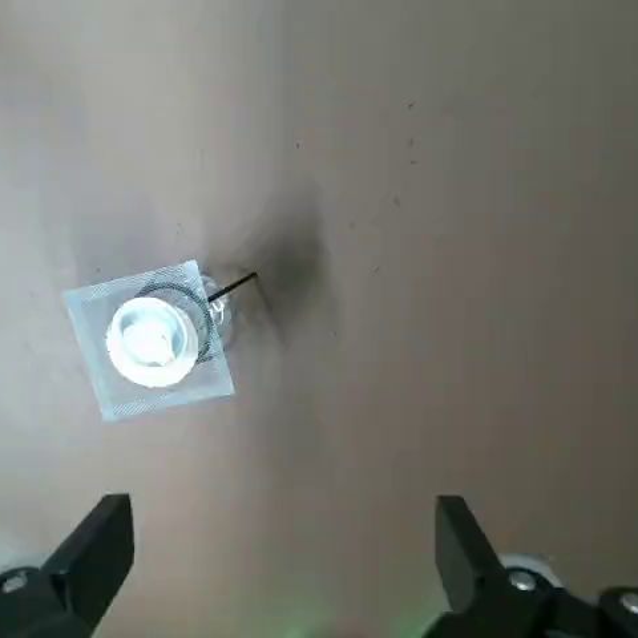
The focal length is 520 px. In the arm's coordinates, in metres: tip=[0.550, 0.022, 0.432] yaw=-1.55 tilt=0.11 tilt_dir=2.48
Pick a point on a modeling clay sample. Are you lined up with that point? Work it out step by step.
Modeling clay sample: pixel (152, 343)
Spot straight below the gripper: (337, 292)
Offset right in the image ≈ -0.162 m
Offset up in the image ≈ -0.026 m
Image right, in the arm's axes = (cos(yaw), sin(yaw)) = (cos(-1.55), sin(-1.55)) = (0.021, -1.000)
Image up, in the arm's axes = (-sin(yaw), cos(yaw)) = (1.000, 0.021)
Move = offset right · image right + offset up · image up = -0.162 · (0.021, -1.000) + (-0.026) · (1.000, 0.021) = (-0.029, 0.161) m
Goal = tip + move = (0.550, 0.022) + (-0.029, 0.161) = (0.521, 0.183) m
Distance to move = √((-0.029)² + 0.161²) = 0.164 m
Lined up (within 0.02 m)? 0.164 ≥ 0.02, so no
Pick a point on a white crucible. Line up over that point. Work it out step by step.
White crucible: pixel (126, 348)
Spot straight below the gripper: (337, 292)
Offset right in the image ≈ -0.185 m
Offset up in the image ≈ -0.030 m
Image right, in the arm's axes = (cos(yaw), sin(yaw)) = (cos(-1.55), sin(-1.55)) = (0.021, -1.000)
Image up, in the arm's axes = (-sin(yaw), cos(yaw)) = (1.000, 0.021)
Move = offset right · image right + offset up · image up = -0.185 · (0.021, -1.000) + (-0.030) · (1.000, 0.021) = (-0.034, 0.184) m
Goal = tip + move = (0.550, 0.022) + (-0.034, 0.184) = (0.516, 0.206) m
Distance to move = √((-0.034)² + 0.184²) = 0.187 m
Lined up to begin with (within 0.02 m)? 0.187 ≥ 0.02, so no
